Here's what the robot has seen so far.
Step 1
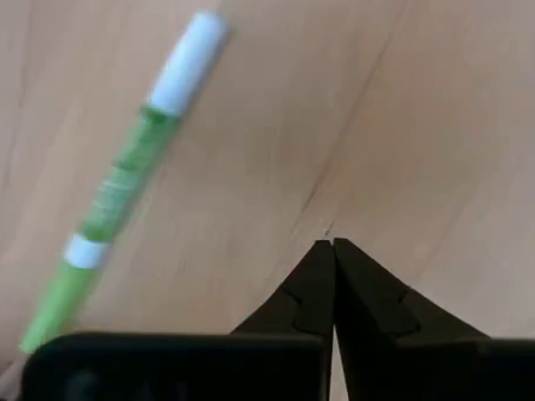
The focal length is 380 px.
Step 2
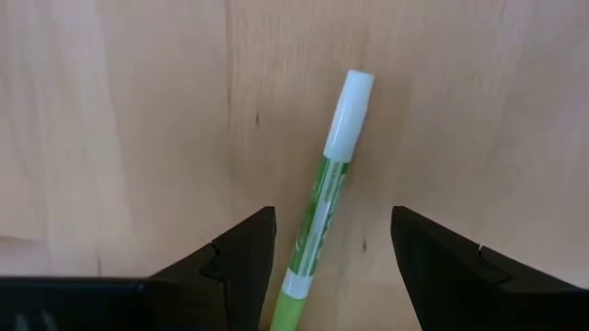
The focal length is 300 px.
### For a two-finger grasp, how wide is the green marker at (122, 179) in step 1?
1.2 cm

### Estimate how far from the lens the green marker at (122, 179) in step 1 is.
12.1 cm

